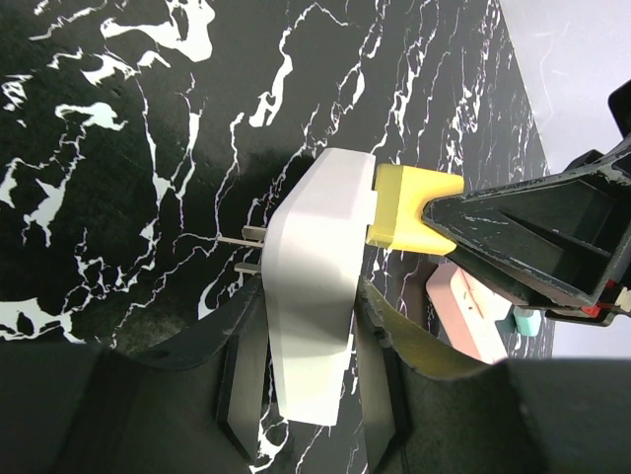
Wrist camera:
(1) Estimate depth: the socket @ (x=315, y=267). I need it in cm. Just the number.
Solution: 12.3
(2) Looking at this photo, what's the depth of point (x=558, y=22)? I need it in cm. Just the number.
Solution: 49.6
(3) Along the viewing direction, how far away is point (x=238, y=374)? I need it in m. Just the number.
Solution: 0.082
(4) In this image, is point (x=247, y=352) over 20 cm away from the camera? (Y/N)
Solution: N
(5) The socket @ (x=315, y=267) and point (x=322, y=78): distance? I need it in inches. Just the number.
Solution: 6.3
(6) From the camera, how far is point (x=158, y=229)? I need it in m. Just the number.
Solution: 0.162
